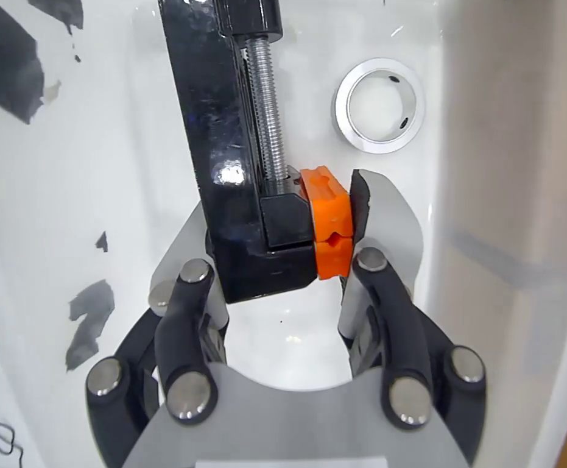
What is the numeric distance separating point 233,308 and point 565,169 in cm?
18.5

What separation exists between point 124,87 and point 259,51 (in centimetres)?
10.5

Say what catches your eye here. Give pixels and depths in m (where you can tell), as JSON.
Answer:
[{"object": "clear plastic bin", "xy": [542, 143]}, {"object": "black C-clamp", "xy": [203, 130], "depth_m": 0.086}]

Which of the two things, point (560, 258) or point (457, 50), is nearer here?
point (560, 258)

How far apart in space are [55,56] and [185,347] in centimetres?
11.8

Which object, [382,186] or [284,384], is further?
[284,384]

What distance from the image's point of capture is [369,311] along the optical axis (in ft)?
0.275

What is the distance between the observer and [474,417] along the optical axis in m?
0.063

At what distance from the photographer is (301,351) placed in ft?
0.684

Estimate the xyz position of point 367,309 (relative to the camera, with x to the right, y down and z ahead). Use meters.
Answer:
(0.023, 0.022, 0.085)

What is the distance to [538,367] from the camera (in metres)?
0.113

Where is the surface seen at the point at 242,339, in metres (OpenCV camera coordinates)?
(-0.029, 0.070, 0.206)

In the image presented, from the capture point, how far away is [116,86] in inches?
6.07

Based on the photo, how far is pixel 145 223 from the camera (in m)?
0.180

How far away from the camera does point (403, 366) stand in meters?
0.066

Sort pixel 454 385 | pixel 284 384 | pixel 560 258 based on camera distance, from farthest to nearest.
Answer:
pixel 284 384
pixel 560 258
pixel 454 385

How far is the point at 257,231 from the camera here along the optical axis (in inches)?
3.89

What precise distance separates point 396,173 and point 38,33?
0.173m
